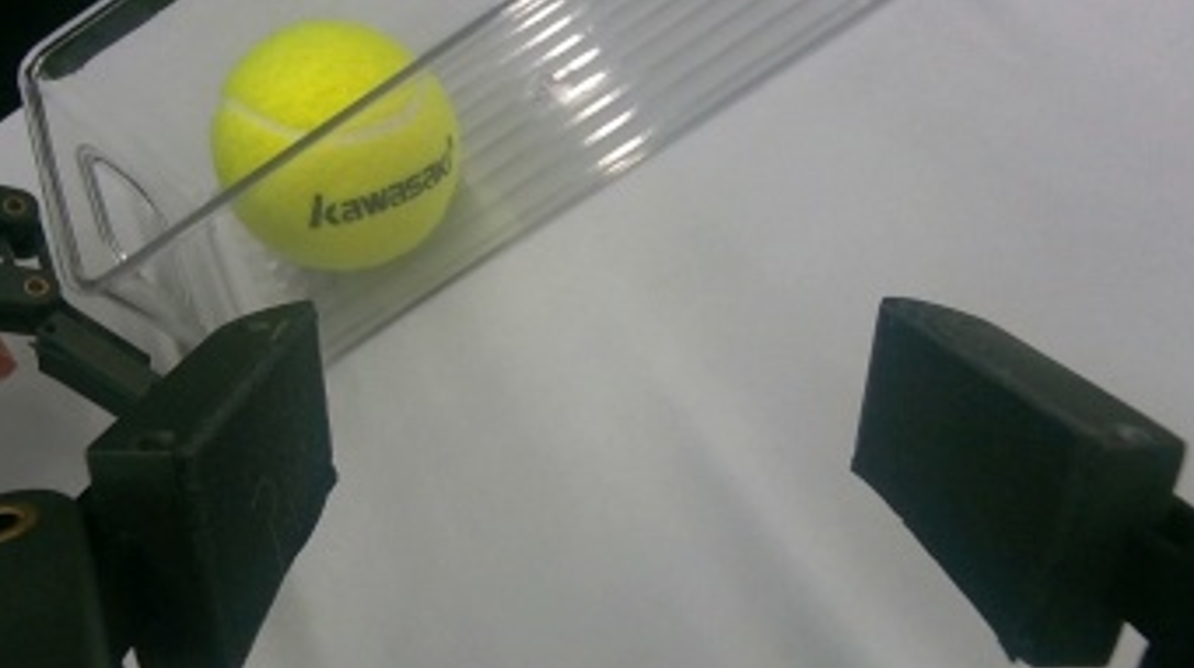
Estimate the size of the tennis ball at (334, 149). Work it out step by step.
Real size ~ 6.3 cm
Edge pixels: (334, 22), (334, 267)
Size in the image = 267 - 22 = 245 px
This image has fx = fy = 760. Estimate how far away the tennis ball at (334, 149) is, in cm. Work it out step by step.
Depth = focal length * real size / size in the image = 760 * 6.3 / 245 = 19.5 cm
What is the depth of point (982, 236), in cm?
19.0
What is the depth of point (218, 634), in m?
0.074
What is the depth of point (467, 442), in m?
0.209
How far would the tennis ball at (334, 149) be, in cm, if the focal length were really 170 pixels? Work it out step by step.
Depth = focal length * real size / size in the image = 170 * 6.3 / 245 = 4.4 cm
